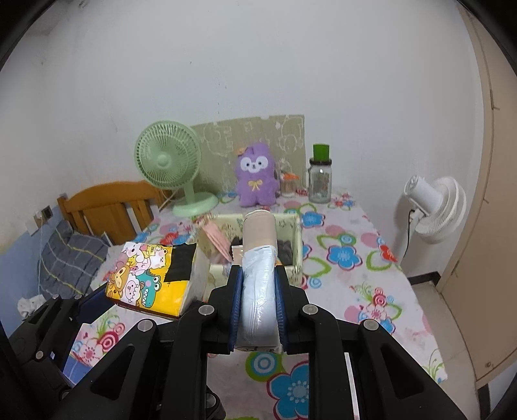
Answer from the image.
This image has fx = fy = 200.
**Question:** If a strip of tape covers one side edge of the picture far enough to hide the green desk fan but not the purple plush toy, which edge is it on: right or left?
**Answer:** left

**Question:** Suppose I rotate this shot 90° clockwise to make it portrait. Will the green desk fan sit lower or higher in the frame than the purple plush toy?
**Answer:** higher

